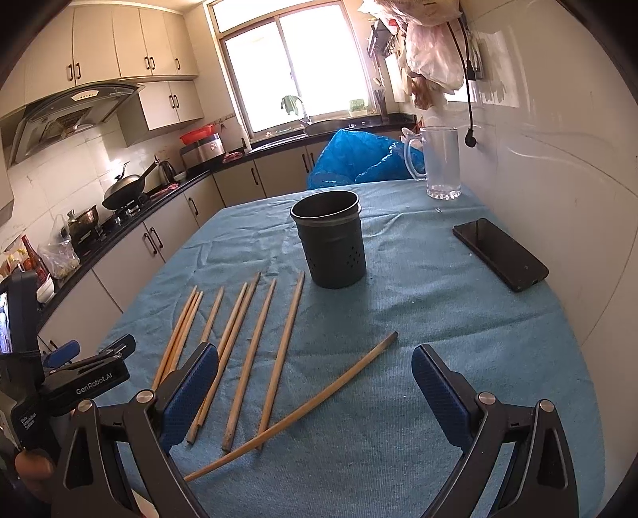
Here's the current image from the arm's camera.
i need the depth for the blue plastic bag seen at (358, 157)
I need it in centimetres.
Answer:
around 80.2 centimetres
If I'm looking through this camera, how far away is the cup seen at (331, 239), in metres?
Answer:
around 0.262 metres
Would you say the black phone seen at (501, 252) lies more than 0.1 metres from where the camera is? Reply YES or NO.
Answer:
YES
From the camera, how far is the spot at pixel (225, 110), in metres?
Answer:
around 1.713 metres
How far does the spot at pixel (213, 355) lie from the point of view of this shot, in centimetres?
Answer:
around 10.3 centimetres
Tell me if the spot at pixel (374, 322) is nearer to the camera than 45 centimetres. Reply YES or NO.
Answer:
YES
